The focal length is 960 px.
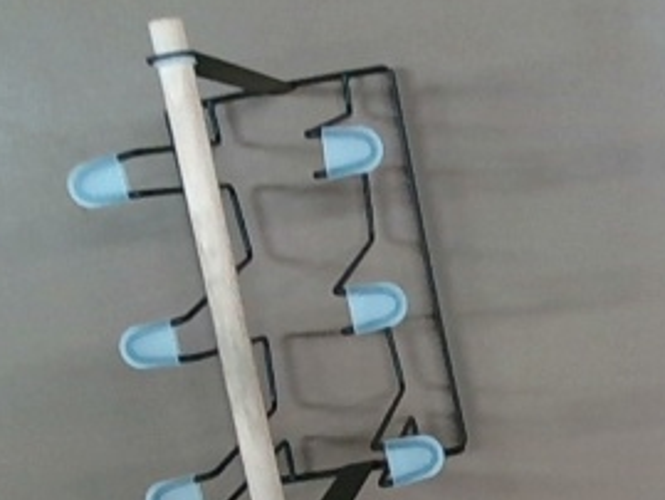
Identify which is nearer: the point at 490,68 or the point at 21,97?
the point at 490,68

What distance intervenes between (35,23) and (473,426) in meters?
0.34

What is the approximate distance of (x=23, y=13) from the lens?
59.1cm

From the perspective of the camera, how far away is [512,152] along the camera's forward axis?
540 mm

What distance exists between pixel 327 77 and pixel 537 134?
122 millimetres

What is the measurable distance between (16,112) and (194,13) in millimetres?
120

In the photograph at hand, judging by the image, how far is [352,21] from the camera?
0.55 metres

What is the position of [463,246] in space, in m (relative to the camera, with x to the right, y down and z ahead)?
(0.076, -0.002, 0.551)

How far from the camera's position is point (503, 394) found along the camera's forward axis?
0.55m

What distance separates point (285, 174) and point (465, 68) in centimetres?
12.0

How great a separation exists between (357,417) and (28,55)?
279 mm

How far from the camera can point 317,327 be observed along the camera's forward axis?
0.57m

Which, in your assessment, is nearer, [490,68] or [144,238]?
[490,68]

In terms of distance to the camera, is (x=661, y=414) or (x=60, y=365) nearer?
(x=661, y=414)

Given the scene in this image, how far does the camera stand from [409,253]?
55.7 centimetres

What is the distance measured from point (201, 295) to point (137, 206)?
0.06 metres

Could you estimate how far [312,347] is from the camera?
1.885 feet

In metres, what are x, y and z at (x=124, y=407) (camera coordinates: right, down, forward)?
(-0.122, 0.095, 0.602)

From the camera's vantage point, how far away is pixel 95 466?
1.999 ft

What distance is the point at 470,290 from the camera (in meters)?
0.55

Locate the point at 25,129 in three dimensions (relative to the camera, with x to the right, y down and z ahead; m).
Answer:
(-0.172, -0.068, 0.598)
